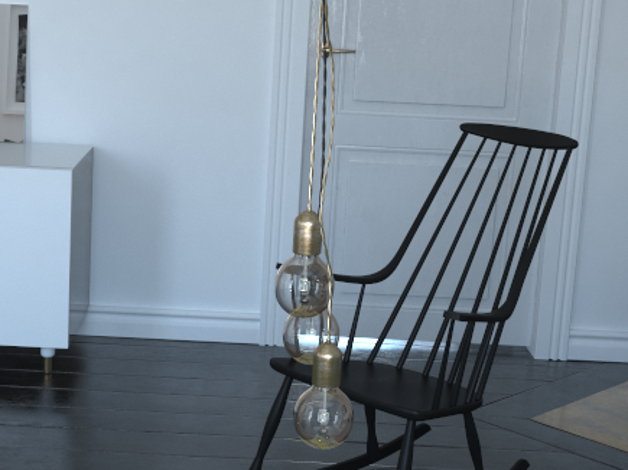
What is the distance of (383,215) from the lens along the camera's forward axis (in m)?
4.84

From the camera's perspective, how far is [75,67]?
462cm

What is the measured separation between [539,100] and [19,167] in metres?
1.93

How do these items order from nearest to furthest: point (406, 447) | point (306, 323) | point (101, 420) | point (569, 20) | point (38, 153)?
1. point (306, 323)
2. point (406, 447)
3. point (101, 420)
4. point (569, 20)
5. point (38, 153)

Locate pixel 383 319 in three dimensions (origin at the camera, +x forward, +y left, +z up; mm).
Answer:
(4923, -264, -324)

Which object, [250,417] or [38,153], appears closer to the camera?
[250,417]

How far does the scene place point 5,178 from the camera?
163 inches

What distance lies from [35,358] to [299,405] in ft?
10.3

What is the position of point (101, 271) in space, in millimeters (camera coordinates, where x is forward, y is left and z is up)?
(4783, 805, -139)

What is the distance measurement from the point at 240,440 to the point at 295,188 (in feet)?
3.82

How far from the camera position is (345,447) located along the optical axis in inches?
153

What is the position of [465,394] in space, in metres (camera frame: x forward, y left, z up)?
(3.41, -0.40, -0.42)

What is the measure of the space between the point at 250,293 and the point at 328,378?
130 inches

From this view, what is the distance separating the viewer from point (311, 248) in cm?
155

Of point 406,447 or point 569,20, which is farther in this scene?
point 569,20

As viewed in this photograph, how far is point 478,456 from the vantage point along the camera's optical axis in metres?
3.42

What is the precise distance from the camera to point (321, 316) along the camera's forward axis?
5.36 ft

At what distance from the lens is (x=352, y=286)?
4889 mm

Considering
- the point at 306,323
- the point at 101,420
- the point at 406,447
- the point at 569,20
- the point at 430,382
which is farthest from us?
the point at 569,20

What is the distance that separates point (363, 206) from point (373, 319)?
1.46 feet

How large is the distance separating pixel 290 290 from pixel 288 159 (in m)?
3.17

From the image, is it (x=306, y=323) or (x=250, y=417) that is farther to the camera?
(x=250, y=417)

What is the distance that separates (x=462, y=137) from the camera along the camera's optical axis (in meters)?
3.73
